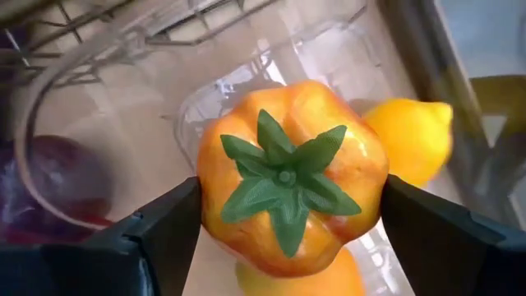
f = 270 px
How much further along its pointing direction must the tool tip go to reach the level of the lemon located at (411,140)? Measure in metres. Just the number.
0.043
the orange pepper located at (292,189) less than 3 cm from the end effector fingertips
yes
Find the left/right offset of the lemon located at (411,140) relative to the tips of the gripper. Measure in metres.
0.070 right
